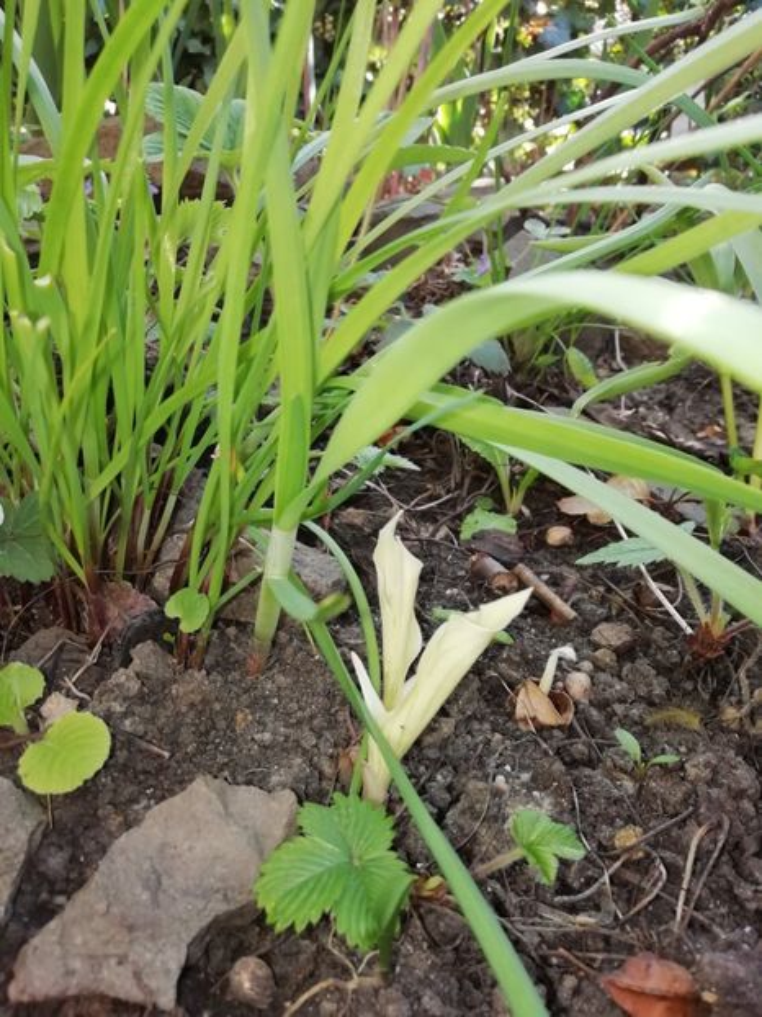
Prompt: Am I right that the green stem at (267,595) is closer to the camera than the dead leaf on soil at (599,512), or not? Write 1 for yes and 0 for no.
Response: 1

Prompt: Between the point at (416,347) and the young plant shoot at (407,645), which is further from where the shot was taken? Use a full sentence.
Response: Of the young plant shoot at (407,645) and the point at (416,347), the more distant from the viewpoint is the young plant shoot at (407,645).

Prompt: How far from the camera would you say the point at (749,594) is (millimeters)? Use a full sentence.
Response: Along the camera's viewing axis, the point at (749,594) is 369 mm out.

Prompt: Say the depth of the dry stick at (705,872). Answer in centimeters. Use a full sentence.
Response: Looking through the camera, the dry stick at (705,872) is about 44.5 cm away.

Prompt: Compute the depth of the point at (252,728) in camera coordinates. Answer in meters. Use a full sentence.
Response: The camera is separated from the point at (252,728) by 0.469 m.

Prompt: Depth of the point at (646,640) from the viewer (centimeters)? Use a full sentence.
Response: Along the camera's viewing axis, the point at (646,640) is 54.9 cm out.

